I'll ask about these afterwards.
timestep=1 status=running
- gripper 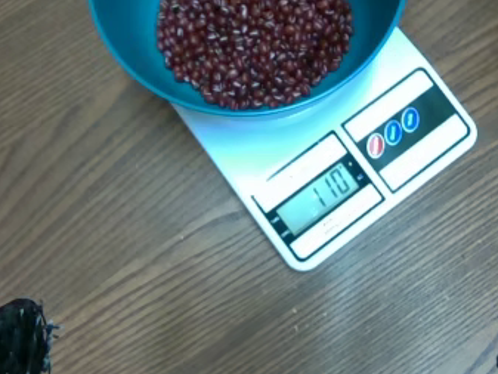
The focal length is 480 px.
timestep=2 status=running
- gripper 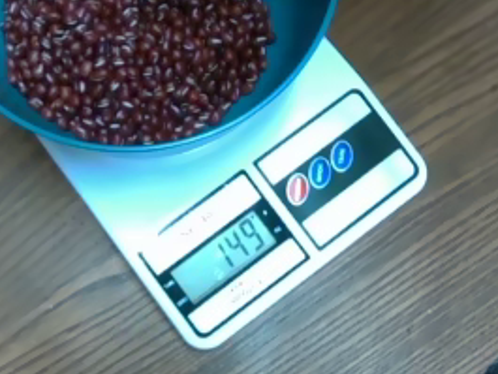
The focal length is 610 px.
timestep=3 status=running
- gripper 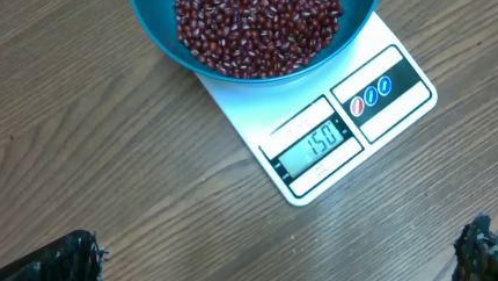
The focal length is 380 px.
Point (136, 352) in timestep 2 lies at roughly 31 centimeters from the camera.
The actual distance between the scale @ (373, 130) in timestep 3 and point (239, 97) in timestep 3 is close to 11 centimeters.
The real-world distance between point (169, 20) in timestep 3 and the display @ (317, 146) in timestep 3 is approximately 15 centimeters.
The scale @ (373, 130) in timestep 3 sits 30 centimeters from the camera.
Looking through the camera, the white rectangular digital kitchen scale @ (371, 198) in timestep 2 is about 32 centimeters away.
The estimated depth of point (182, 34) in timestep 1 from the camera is 29 centimeters.
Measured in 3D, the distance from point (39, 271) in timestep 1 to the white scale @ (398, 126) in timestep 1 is 26 centimeters.
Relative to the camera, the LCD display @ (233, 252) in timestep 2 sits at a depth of 30 centimeters.
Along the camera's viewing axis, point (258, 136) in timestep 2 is 31 centimeters out.
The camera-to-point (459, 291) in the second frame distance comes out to 33 centimeters.
